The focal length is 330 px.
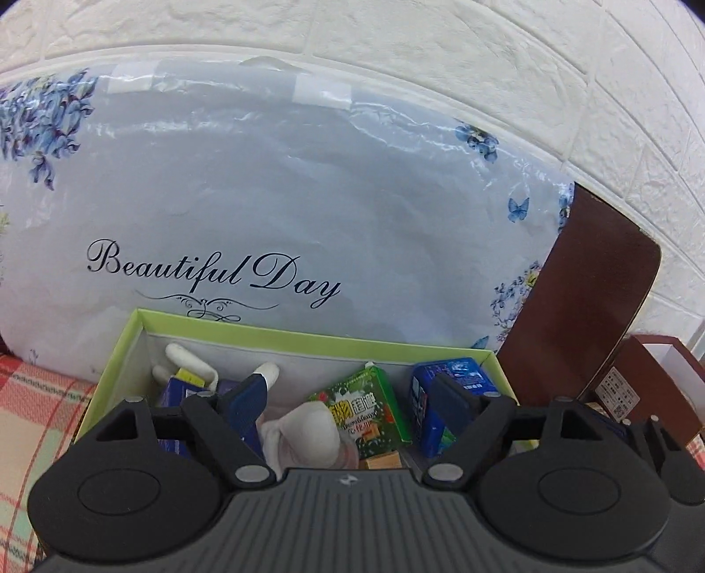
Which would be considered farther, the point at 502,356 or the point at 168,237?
the point at 502,356

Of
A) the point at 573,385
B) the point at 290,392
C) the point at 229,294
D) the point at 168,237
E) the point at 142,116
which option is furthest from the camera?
the point at 573,385

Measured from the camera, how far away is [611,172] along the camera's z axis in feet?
0.660

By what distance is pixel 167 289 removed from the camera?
0.189m

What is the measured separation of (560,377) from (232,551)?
38.6 centimetres

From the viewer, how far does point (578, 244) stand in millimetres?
214

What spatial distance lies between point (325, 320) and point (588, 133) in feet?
0.831

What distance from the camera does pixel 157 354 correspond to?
21.2 centimetres

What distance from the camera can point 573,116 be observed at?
0.568 feet

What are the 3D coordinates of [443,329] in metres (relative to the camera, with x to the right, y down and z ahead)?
(0.072, 0.023, 0.238)

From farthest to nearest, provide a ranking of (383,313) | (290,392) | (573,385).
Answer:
(573,385) → (290,392) → (383,313)

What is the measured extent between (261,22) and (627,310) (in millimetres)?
429

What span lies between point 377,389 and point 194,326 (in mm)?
134

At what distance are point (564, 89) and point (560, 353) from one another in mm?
252

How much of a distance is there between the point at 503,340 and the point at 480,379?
0.055 metres

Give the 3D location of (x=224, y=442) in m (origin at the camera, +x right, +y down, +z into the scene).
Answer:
(-0.030, 0.035, 0.071)

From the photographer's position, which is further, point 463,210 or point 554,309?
point 554,309

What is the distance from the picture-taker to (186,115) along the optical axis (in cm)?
13.4

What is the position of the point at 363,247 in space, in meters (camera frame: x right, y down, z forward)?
(0.010, -0.030, 0.192)

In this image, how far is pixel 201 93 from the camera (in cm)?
12.9

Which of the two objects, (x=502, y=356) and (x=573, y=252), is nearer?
(x=573, y=252)

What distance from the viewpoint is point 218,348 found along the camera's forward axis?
21.5cm

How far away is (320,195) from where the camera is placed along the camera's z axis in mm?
171
